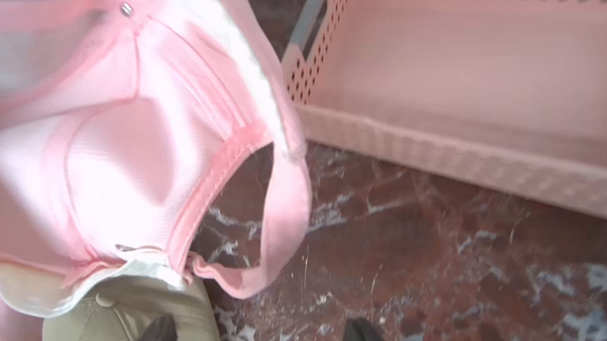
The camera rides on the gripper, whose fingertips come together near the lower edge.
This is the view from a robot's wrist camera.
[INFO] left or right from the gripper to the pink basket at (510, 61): Right
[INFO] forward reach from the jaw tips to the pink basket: 26.1 cm
